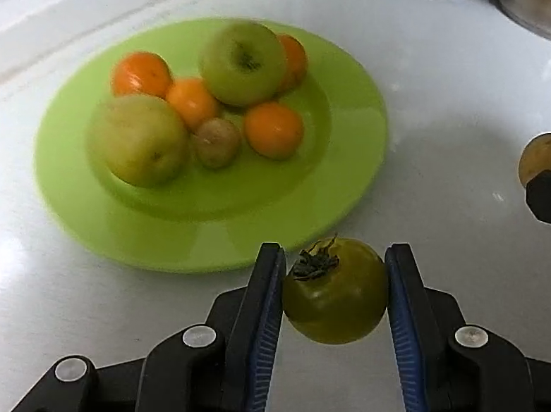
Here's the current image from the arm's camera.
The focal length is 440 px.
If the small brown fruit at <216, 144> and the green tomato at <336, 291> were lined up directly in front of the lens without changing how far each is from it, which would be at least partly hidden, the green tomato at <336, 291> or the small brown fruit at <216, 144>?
the small brown fruit
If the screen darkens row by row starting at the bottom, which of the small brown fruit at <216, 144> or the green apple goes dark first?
the small brown fruit
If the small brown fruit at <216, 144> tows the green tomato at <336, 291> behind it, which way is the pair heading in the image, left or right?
left
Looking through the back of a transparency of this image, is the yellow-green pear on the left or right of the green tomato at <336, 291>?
right
